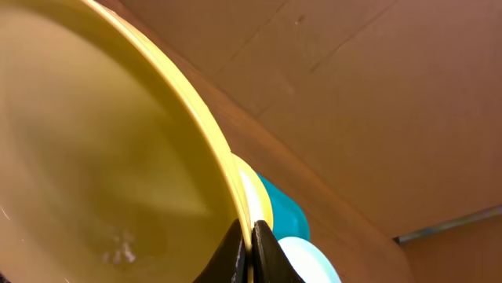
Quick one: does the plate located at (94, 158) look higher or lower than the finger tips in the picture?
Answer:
higher
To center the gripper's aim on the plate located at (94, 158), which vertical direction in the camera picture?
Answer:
up
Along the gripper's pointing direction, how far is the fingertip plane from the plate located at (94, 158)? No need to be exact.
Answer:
27 millimeters
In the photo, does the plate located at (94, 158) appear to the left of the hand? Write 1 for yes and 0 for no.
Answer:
1
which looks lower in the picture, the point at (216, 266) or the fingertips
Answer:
the point at (216, 266)
